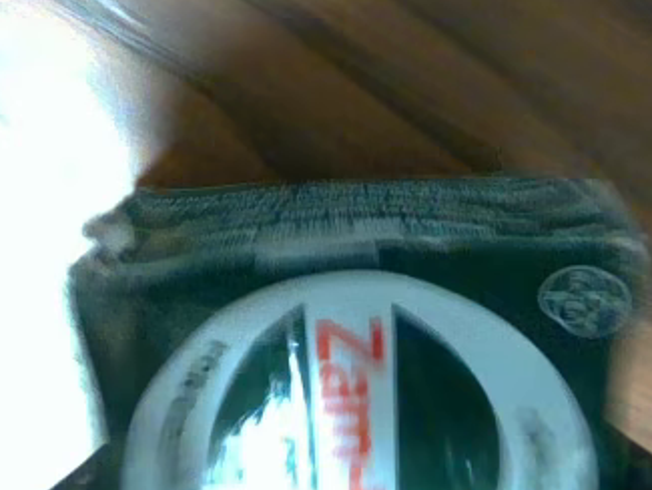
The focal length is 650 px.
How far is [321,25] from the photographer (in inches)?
3.39

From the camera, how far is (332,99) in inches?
3.54

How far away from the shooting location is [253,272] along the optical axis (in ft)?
0.245

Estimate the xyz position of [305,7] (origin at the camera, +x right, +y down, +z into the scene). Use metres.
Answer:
(-0.003, -0.031, 0.085)

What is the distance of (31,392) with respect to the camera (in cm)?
10.3

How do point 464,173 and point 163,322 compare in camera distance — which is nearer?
point 163,322

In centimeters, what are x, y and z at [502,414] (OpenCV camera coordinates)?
(2.0, 1.9, 7.2)

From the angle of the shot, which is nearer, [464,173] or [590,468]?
[590,468]

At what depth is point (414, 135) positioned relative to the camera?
9.3cm

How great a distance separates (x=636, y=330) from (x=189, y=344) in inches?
3.12

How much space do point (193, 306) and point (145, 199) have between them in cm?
2.1

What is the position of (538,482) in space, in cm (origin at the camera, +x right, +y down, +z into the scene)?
(2.4, 2.7, 7.2)

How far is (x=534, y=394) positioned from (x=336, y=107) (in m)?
0.046

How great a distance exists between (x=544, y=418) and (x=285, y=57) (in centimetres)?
5.6

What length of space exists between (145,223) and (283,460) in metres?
0.034

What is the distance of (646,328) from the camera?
11.2cm

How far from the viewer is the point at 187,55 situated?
0.282 ft

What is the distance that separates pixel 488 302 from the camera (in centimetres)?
7.4

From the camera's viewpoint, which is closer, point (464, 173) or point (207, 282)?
point (207, 282)

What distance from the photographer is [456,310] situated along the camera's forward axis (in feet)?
0.239
